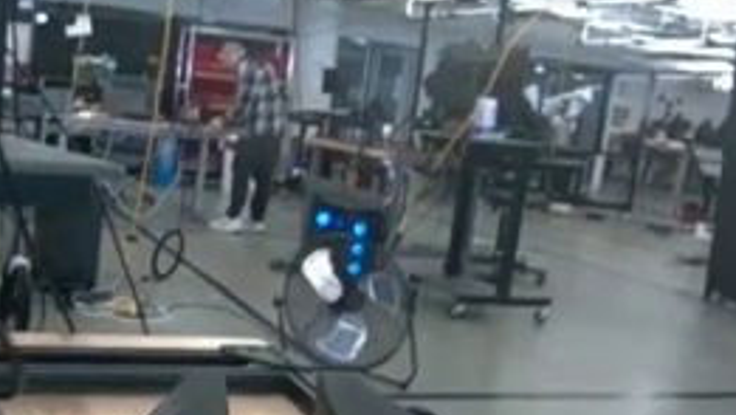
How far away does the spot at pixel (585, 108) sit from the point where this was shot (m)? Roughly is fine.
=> 5.66 m
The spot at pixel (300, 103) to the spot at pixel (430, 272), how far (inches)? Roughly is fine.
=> 48 in
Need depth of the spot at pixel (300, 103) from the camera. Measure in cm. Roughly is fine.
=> 536 cm
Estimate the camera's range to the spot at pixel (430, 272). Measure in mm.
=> 5150 mm
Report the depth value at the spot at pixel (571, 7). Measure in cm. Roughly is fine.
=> 576 cm
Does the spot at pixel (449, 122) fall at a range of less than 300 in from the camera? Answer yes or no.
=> yes
